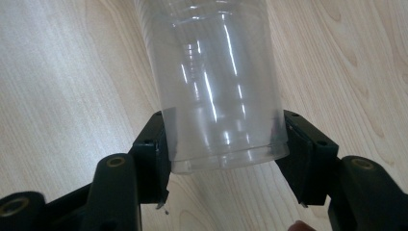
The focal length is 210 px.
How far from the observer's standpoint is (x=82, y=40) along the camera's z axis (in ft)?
0.561

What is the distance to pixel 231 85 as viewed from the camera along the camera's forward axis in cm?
7.6

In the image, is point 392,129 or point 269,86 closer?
point 269,86

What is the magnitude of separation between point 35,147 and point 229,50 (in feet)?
0.574

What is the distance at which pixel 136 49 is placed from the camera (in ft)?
0.588

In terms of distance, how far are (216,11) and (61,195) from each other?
0.599 feet

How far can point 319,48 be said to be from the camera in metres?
0.213

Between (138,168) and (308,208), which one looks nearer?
(138,168)

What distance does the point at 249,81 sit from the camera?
78 millimetres

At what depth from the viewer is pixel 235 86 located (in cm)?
7.7

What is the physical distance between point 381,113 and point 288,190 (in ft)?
0.445

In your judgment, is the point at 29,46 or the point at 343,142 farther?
the point at 343,142

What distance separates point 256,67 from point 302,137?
3.1 cm

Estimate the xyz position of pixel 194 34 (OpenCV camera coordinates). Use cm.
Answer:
(-0.3, -2.9, 7.4)

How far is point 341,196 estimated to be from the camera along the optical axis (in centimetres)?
6.4

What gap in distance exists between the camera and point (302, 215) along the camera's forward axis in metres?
0.208

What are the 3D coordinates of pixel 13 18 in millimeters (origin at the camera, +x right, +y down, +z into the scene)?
(-147, -75, 162)

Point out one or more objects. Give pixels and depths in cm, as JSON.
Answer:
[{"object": "cup", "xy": [212, 82], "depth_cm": 7.6}]
